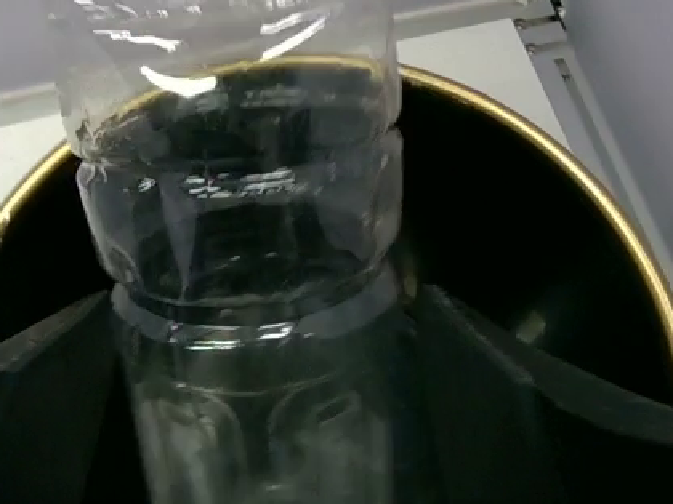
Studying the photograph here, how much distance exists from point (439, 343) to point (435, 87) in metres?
0.110

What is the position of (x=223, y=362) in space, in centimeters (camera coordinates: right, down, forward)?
(-2.5, 2.4, 13.9)

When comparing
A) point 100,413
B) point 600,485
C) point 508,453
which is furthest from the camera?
point 100,413

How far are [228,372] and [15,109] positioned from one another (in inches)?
19.50

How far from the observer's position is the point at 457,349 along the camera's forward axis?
4.74 inches

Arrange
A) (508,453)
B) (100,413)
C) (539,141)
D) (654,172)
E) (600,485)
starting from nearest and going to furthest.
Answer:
(600,485)
(508,453)
(100,413)
(539,141)
(654,172)

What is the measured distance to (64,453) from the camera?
11.4 cm

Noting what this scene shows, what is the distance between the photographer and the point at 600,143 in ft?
1.818

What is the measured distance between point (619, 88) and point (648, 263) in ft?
1.411

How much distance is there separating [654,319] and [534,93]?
0.407 m

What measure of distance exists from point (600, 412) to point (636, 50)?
52.1 centimetres

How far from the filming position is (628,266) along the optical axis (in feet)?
0.609

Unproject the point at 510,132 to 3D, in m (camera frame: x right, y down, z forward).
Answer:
(0.055, -0.039, 0.206)

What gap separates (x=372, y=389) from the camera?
0.152m

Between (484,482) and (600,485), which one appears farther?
(484,482)

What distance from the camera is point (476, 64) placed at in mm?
555

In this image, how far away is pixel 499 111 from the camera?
20.5 cm

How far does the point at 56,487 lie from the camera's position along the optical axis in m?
0.110

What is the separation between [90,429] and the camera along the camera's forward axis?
12.9 cm

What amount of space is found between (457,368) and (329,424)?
4.0cm

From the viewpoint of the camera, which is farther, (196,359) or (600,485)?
(196,359)

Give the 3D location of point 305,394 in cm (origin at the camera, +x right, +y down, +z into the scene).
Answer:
(-0.7, 3.2, 14.5)

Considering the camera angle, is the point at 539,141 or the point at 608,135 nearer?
the point at 539,141
